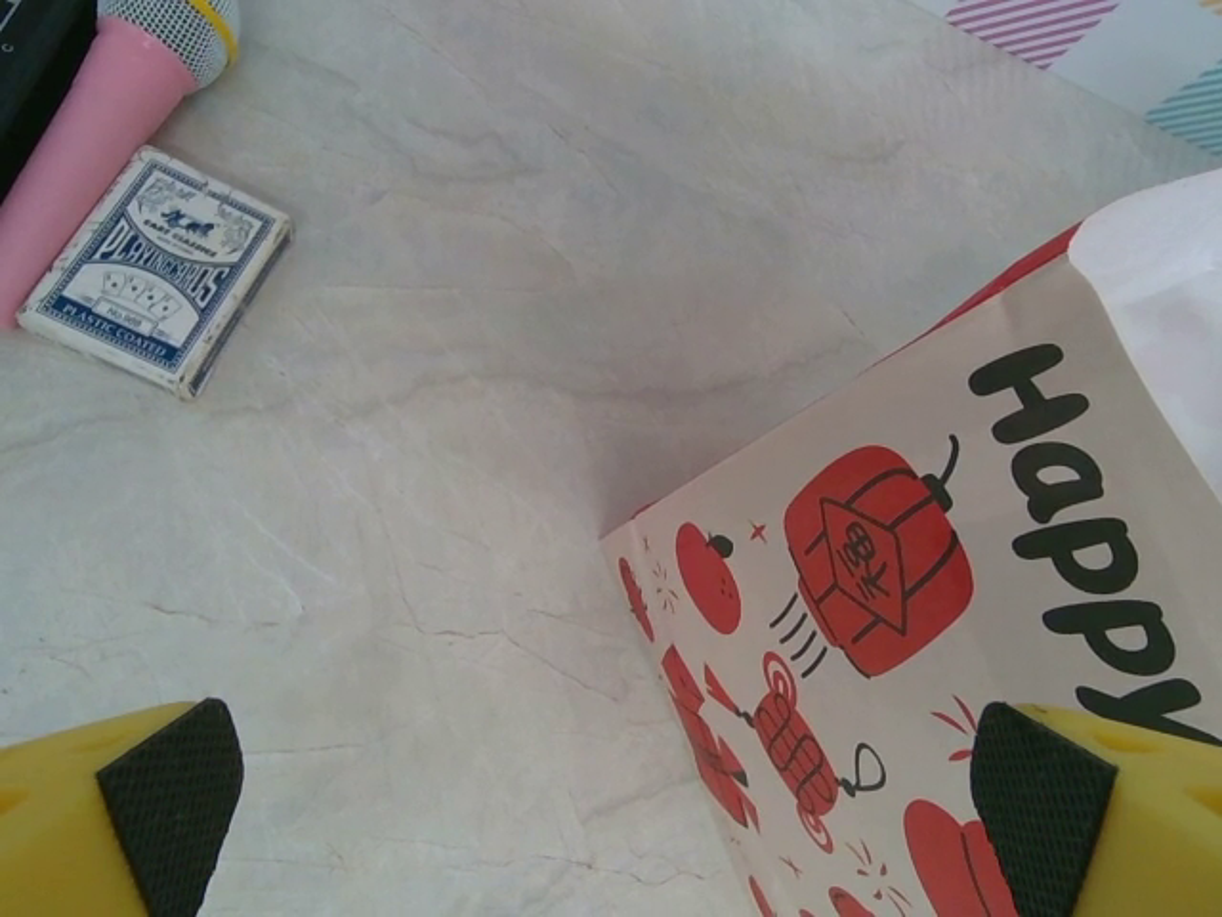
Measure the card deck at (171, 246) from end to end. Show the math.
Physical size ≈ 8.9 cm
Opposite edges: (105, 360), (211, 179)
Size in the image = √((211 − 105)² + (360 − 179)²) = 210 px
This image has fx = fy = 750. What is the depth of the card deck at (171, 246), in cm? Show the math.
Distance from the camera = focal length × physical size / size in the image = 750 × 8.9 / 210 = 31.8 cm
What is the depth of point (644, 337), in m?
0.382
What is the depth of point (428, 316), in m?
0.351
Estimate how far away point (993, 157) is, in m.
0.493
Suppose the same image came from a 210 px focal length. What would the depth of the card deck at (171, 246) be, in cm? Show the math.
Distance from the camera = focal length × physical size / size in the image = 210 × 8.9 / 210 = 8.9 cm
